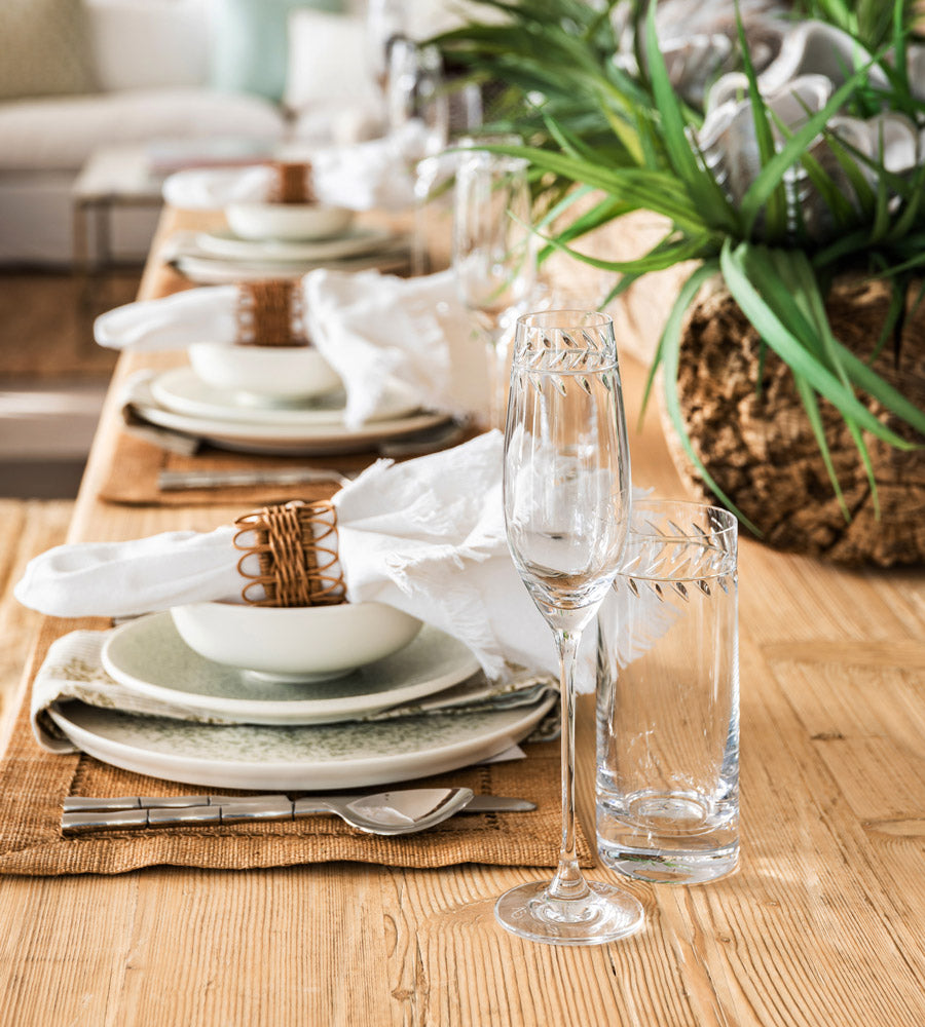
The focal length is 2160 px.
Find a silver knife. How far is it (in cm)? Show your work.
Location: (221, 809)
Edges: (65, 813), (529, 801)
Size in the image = √((529 − 65)² + (813 − 801)²) = 464 px
Real size ≈ 22.7 cm
Distance = focal length × real size / size in the image = 2160 × 22.7 / 464 = 105.7 cm
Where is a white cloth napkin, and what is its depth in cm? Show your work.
Location: (381, 559)
Edges: (24, 575), (509, 555)
Size in the image = √((509 − 24)² + (575 − 555)²) = 485 px
Real size ≈ 25.4 cm
Distance = focal length × real size / size in the image = 2160 × 25.4 / 485 = 113.1 cm
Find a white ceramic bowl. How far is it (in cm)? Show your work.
Location: (294, 636)
Edges: (181, 636), (411, 638)
Size in the image = √((411 − 181)² + (638 − 636)²) = 230 px
Real size ≈ 11.9 cm
Distance = focal length × real size / size in the image = 2160 × 11.9 / 230 = 111.8 cm
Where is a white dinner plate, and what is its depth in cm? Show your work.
Location: (295, 748)
Edges: (73, 744), (538, 723)
Size in the image = √((538 − 73)² + (744 − 723)²) = 465 px
Real size ≈ 23.6 cm
Distance = focal length × real size / size in the image = 2160 × 23.6 / 465 = 109.6 cm
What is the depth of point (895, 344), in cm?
131.8
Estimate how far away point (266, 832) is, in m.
1.049
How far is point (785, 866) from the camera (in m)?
1.035
